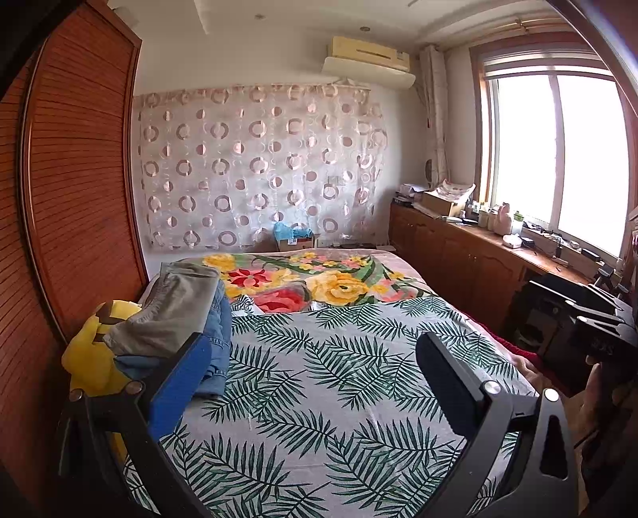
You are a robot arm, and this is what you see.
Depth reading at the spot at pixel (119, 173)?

approx. 81 cm

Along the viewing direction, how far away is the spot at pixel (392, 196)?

approx. 218 cm

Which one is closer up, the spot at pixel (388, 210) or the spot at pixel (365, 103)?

the spot at pixel (365, 103)

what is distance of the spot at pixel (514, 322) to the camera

approx. 112 cm

